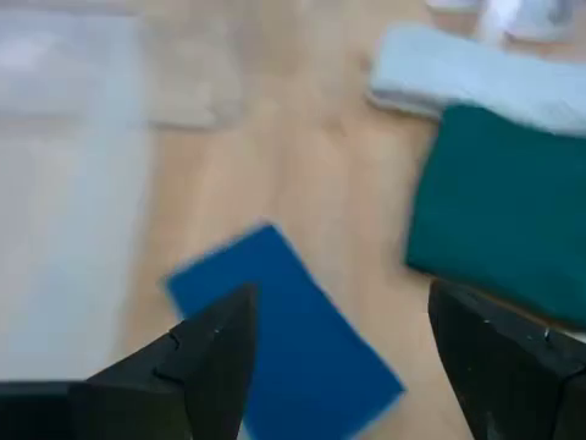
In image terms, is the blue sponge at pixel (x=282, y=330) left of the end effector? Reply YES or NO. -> YES.
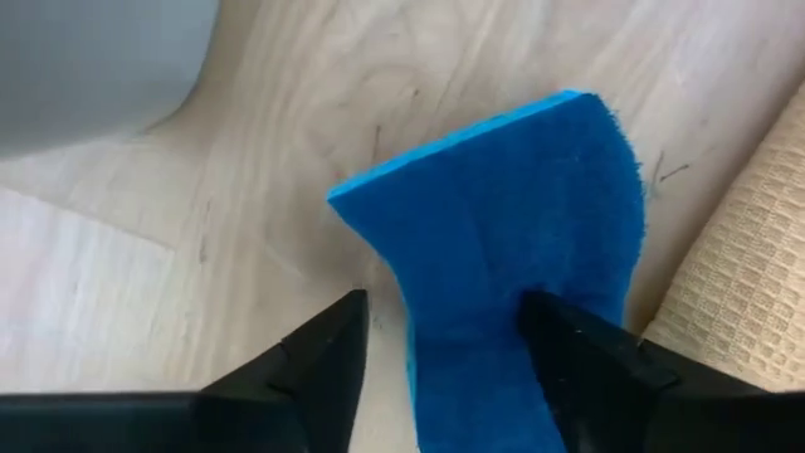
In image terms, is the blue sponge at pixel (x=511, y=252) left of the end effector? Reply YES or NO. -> NO.
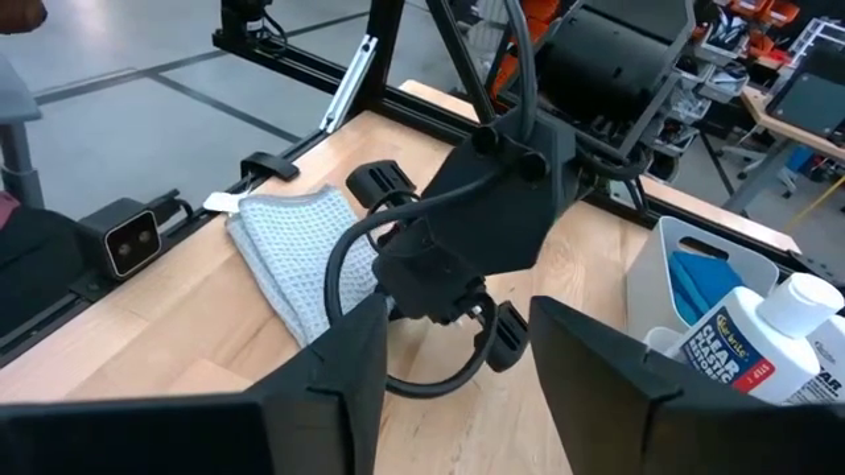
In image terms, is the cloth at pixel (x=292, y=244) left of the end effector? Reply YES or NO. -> YES.
